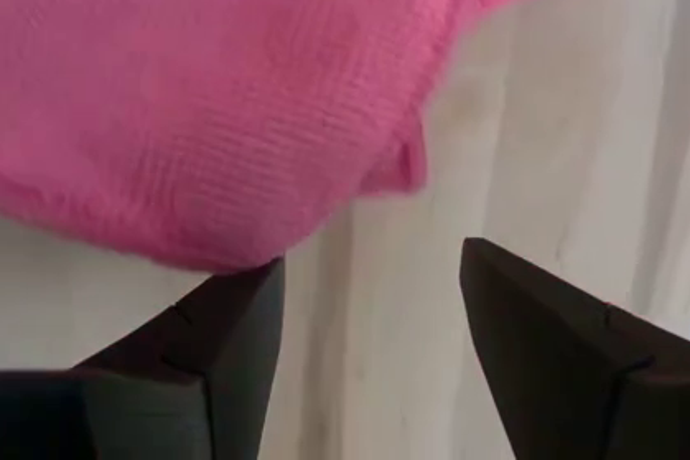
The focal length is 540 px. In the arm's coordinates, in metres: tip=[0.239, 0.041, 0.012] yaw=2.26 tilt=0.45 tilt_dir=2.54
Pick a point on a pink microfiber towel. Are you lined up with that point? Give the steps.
Pink microfiber towel: at (129, 46)
Spot straight below the gripper: (326, 216)
Offset right in the image ~ -0.045 m
Offset up in the image ~ 0.043 m
Image right, in the arm's axes = (cos(yaw), sin(yaw)) = (cos(2.26), sin(2.26)) = (-0.636, 0.772)
Image up, in the arm's axes = (-sin(yaw), cos(yaw)) = (-0.772, -0.636)
Move = offset right * image right + offset up * image up = -0.045 * (-0.636, 0.772) + 0.043 * (-0.772, -0.636) = (-0.005, -0.062) m
Goal = tip + move = (0.239, 0.041) + (-0.005, -0.062) = (0.234, -0.021) m
Distance to move = sqrt((-0.005)**2 + (-0.062)**2) = 0.062 m
Lined up (within 0.02 m)? 0.062 >= 0.02, so no
